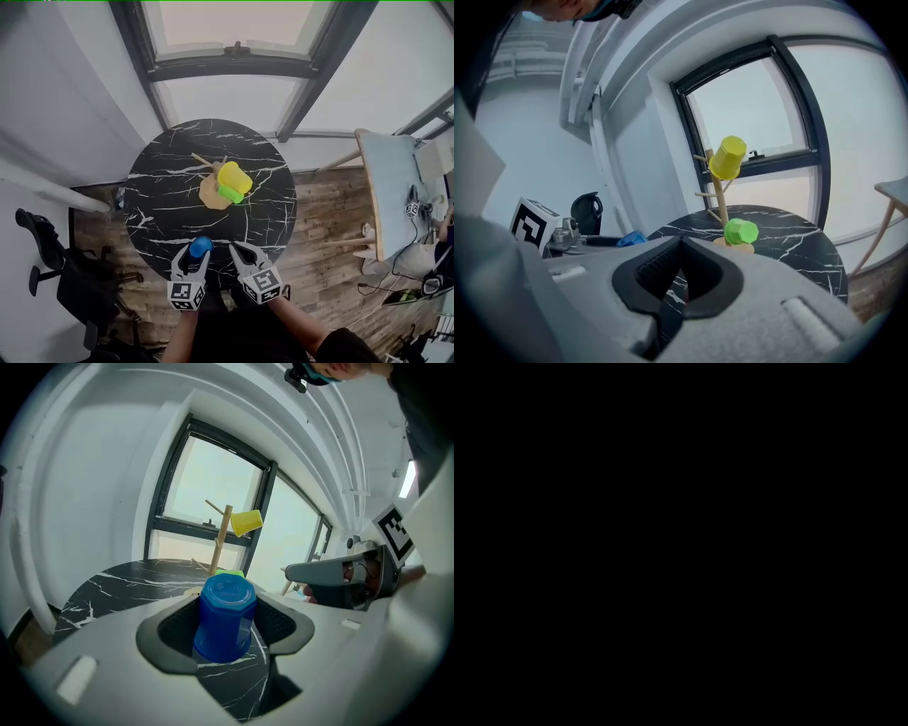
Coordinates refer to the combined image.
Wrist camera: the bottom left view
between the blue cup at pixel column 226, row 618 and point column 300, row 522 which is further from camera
point column 300, row 522
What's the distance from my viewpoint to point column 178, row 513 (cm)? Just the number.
80.8
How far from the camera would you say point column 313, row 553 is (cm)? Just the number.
194.4
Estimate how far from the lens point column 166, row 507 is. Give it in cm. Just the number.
75.0
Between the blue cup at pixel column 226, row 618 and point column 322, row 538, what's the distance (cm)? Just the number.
308.2
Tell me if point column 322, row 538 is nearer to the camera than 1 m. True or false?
false
